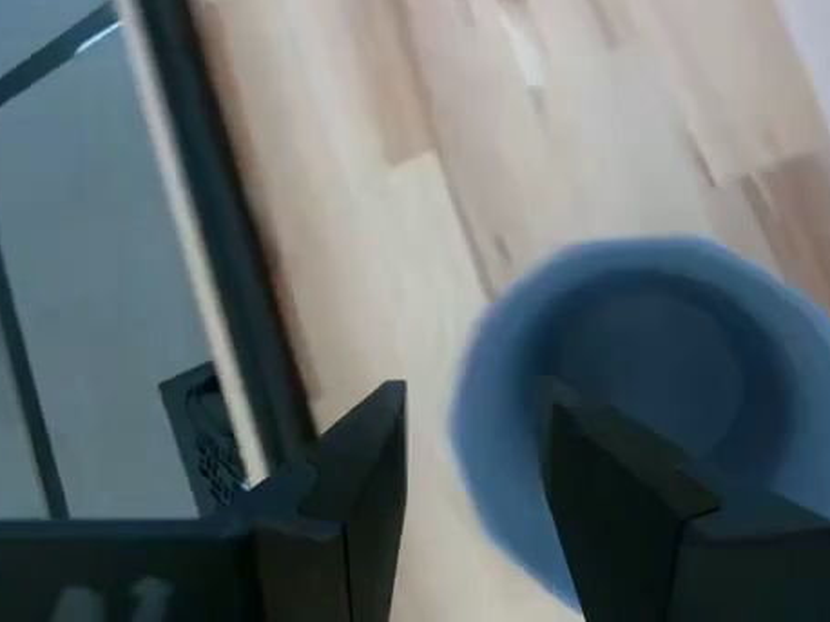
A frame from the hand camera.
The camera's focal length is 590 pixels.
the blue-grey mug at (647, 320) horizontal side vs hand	right
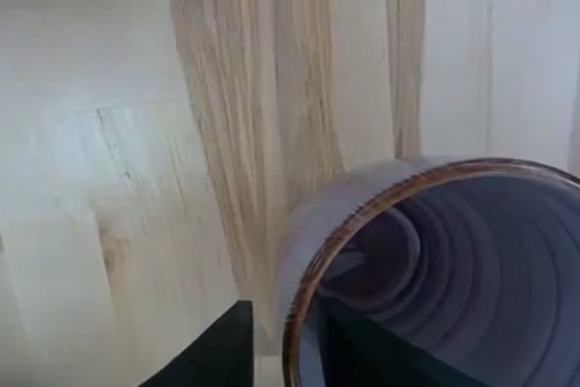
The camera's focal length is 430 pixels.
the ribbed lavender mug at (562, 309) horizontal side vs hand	right
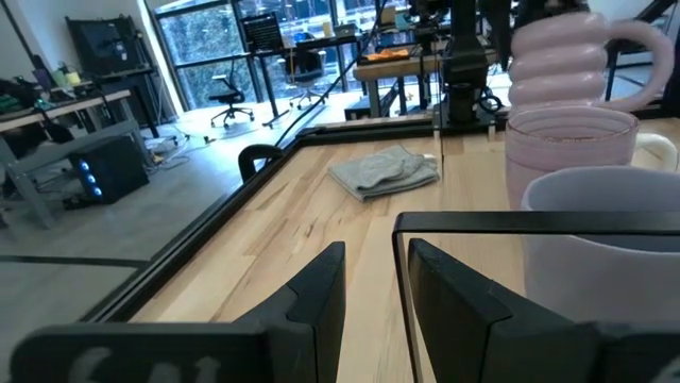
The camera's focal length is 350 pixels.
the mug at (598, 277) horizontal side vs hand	right
